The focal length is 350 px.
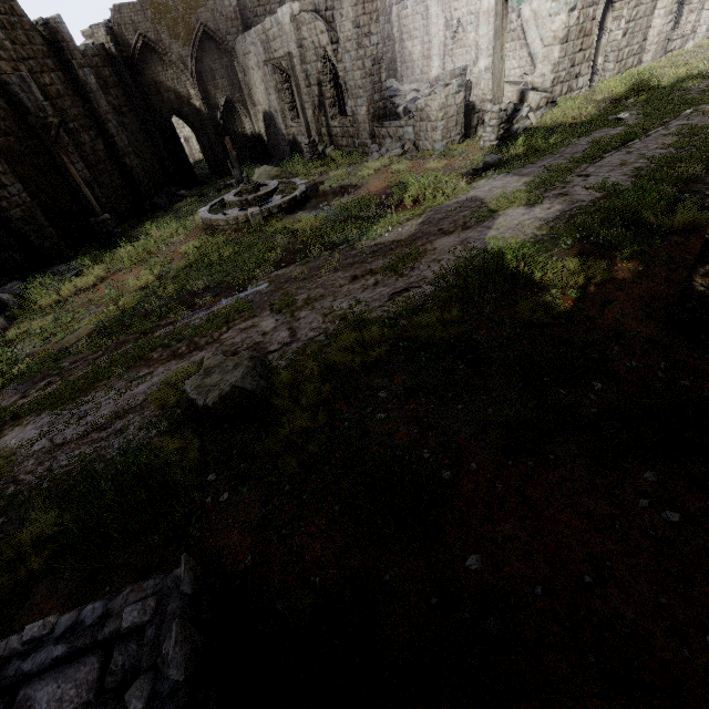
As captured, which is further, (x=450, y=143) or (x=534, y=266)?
(x=450, y=143)

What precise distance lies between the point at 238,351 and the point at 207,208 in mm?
9209

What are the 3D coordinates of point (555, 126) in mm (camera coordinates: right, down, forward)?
(7285, -8248, 12844)

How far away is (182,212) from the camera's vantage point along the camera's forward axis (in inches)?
695

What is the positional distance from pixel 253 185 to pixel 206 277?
5196 mm

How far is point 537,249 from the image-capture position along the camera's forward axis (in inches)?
273

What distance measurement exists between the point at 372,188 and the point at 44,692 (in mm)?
13091

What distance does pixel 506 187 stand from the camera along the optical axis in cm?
950

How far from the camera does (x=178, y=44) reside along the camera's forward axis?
2281 cm

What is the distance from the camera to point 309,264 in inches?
341

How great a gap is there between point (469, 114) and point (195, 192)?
16496 mm

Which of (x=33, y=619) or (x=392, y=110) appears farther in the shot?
(x=392, y=110)

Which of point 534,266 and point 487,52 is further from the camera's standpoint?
point 487,52

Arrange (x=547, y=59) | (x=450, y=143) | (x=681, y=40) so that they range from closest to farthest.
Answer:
(x=450, y=143) → (x=547, y=59) → (x=681, y=40)

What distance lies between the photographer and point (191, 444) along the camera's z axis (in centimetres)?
482

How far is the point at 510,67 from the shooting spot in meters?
24.0

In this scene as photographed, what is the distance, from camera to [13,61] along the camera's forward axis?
14.0m

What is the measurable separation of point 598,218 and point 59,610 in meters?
10.4

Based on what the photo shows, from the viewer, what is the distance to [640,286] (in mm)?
5578

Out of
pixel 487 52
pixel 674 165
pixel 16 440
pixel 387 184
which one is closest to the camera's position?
pixel 16 440

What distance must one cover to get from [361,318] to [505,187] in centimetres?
631

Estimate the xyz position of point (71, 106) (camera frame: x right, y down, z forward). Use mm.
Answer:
(-13723, -12004, 17188)

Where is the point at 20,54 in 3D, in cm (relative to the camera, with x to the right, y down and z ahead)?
(-1402, -1258, 1488)
